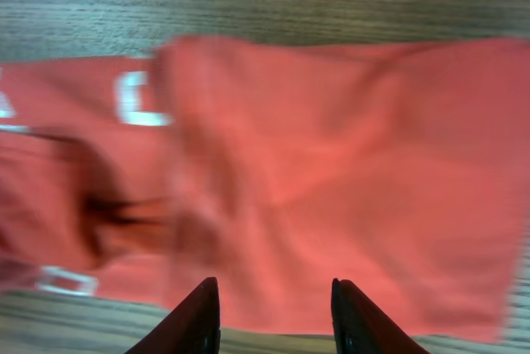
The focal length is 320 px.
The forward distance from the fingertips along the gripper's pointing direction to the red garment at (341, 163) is 10 cm.
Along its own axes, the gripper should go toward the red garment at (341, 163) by 3 cm right and 0 cm up.
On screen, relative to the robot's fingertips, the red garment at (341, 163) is higher.
